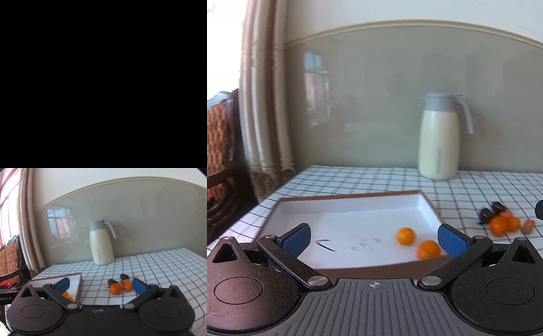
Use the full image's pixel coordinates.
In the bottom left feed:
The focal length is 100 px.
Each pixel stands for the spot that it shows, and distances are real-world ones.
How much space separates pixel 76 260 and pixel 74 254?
5.3 centimetres

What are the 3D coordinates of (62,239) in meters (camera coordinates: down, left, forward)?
(-0.129, 0.317, 0.733)

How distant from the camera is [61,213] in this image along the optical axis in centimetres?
67.3

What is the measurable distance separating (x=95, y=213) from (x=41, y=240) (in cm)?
56.5

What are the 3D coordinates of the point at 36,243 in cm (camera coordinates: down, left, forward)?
(-11.3, 57.9, 72.2)

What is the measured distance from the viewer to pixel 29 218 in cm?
63.9

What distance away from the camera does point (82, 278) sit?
47.7 centimetres

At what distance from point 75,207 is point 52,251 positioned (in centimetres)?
42.7

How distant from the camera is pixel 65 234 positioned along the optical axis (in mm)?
714

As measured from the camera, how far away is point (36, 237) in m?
0.737

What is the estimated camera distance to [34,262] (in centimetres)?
71.9

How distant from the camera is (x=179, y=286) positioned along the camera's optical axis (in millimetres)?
248

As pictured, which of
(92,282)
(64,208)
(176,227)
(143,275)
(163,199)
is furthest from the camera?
(64,208)

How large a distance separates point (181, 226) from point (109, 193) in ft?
1.922

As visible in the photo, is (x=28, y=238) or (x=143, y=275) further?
(x=28, y=238)

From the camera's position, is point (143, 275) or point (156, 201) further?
point (156, 201)

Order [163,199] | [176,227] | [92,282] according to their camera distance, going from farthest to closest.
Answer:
1. [176,227]
2. [163,199]
3. [92,282]

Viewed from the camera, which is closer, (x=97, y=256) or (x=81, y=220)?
(x=97, y=256)

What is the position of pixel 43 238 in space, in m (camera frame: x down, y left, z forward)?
(-0.160, 0.529, 0.766)

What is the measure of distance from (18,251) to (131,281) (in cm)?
104.6

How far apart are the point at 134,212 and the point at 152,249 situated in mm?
281

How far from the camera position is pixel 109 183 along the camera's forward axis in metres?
0.541

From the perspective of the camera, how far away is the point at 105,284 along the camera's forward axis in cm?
39.0
